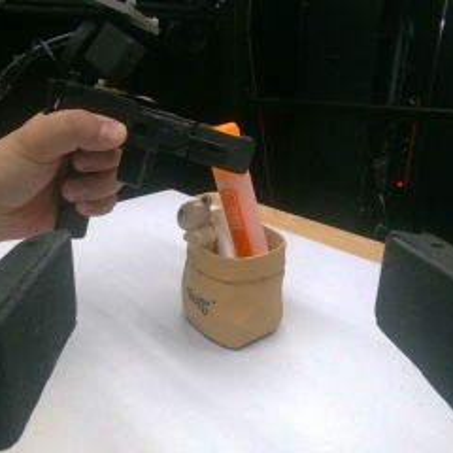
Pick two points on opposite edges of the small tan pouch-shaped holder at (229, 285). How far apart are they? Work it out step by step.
Real size ≈ 7.8 cm
Edges: (182, 287), (282, 287)
Size in pixels = 282 - 182 = 100 px
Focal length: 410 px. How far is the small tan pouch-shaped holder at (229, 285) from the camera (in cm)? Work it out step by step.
Distance from the camera = focal length × real size / size in pixels = 410 × 7.8 / 100 = 32.0 cm
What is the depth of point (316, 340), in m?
0.32
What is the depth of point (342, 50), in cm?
142.7
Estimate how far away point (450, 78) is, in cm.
176.4
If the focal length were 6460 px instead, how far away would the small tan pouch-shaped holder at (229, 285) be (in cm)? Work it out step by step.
Distance from the camera = focal length × real size / size in pixels = 6460 × 7.8 / 100 = 503.9 cm
